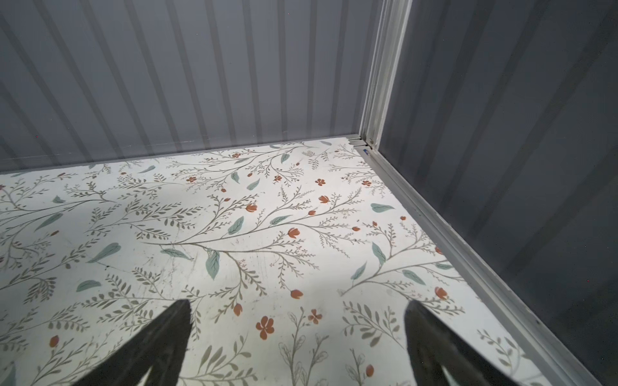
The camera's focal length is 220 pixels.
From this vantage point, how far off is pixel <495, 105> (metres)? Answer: about 0.256 metres
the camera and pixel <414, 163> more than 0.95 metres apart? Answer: no
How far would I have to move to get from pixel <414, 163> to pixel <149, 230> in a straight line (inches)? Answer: about 17.3 inches
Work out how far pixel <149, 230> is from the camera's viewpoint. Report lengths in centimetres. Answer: about 27.9 centimetres
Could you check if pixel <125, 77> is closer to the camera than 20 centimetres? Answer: no
